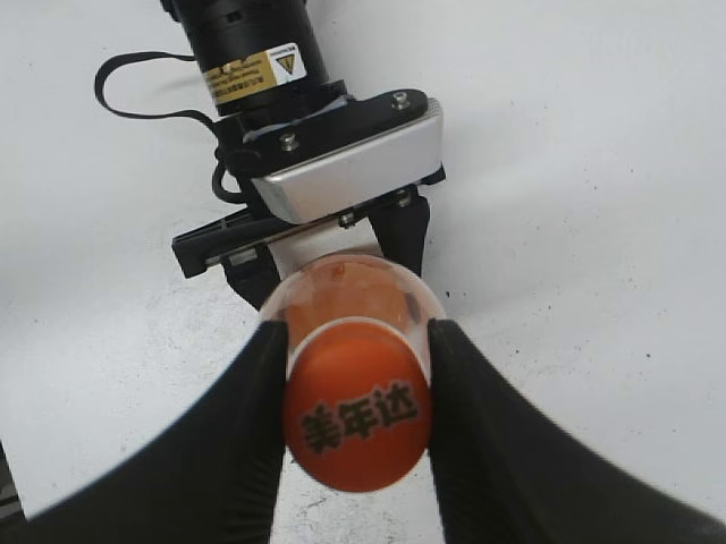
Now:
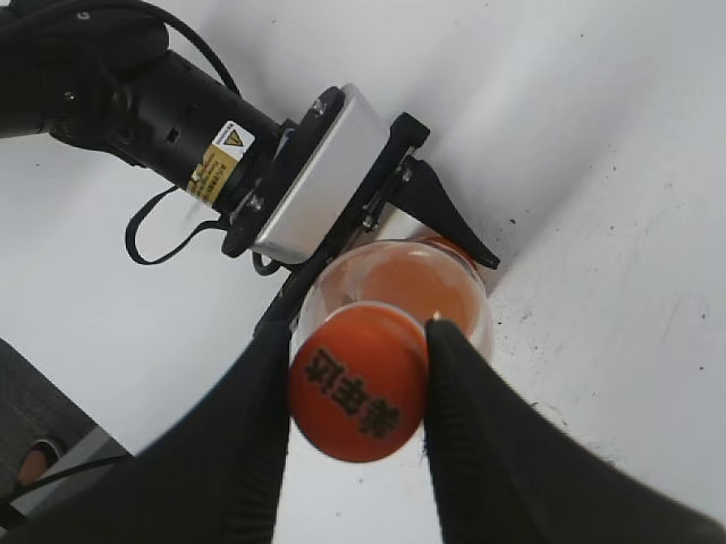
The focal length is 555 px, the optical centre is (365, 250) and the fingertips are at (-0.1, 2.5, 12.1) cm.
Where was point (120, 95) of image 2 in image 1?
out of view
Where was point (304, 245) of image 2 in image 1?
[306, 211]
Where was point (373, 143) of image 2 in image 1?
[423, 166]
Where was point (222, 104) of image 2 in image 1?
[297, 24]
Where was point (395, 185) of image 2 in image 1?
[389, 203]
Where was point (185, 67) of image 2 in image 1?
out of view
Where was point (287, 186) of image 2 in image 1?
[328, 149]
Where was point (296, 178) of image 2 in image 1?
[341, 148]
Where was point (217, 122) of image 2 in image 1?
[282, 36]
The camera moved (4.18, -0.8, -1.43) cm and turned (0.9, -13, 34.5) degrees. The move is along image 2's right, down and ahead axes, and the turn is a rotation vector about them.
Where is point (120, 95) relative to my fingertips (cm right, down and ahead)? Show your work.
Match in image 1: out of view, so can't triangulate
Estimated depth ≈ 25.3 cm
Right of the camera ≈ -11.0 cm
Down from the camera ≈ -7.0 cm
Offset = (right, down, depth) - fingertips = (-11.0, -7.0, 25.3) - (-0.1, 2.5, 12.1) = (-10.9, -9.5, 13.2) cm
If I closed now, would that point be between the fingertips? no
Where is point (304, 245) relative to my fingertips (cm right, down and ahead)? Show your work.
Match in image 1: (306, 211)
Lens distortion: small
Without the rotation = (306, 211) rotated by (-0.9, 13, -34.5) degrees = (416, 223)
Shift in x = 416 - 304 = 112 px
Pixels from centre = 416 - 365 = 51 px
Depth = (focal length · move right - pixels from centre · move ahead) / shift = (555 · 4.18 - 51 · (-1.43)) / 112 = (2319.9 - (-72.93)) / 112 = 2392.83 / 112 = 21.4 cm
Right of the camera = (x - centre x) · depth / focal length = (304 - 365) · 21.4 / 555 = -2.4 cm
Down from the camera = (y - centre y) · depth / focal length = (245 - 250) · 21.4 / 555 = -0.2 cm
Offset = (right, down, depth) - fingertips = (-2.4, -0.2, 21.4) - (-0.1, 2.5, 12.1) = (-2.3, -2.7, 9.3) cm
If I closed now, would that point be between the fingertips? no
